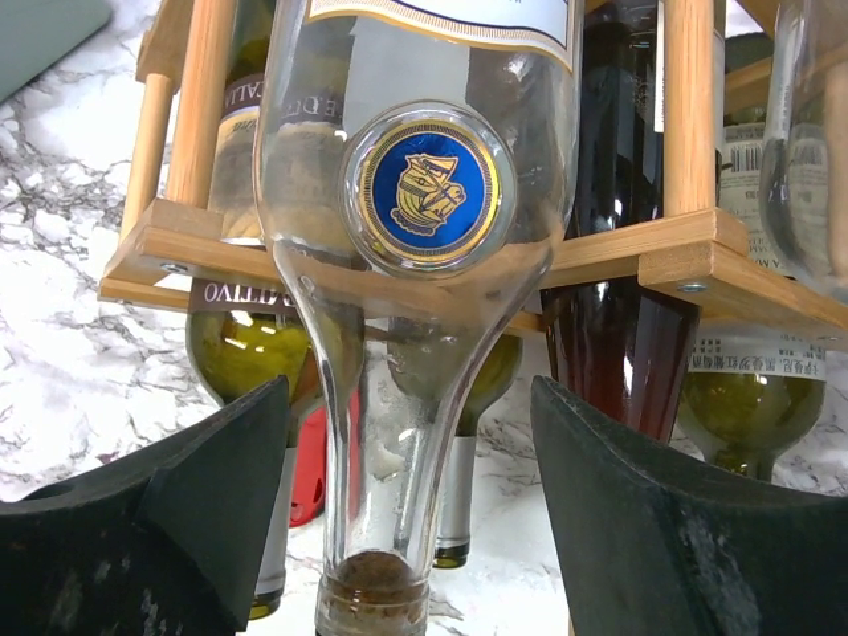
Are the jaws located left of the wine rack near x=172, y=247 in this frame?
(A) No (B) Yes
A
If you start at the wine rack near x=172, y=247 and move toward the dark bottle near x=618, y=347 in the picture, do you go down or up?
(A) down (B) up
A
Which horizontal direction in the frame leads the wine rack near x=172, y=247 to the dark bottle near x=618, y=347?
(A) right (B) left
A
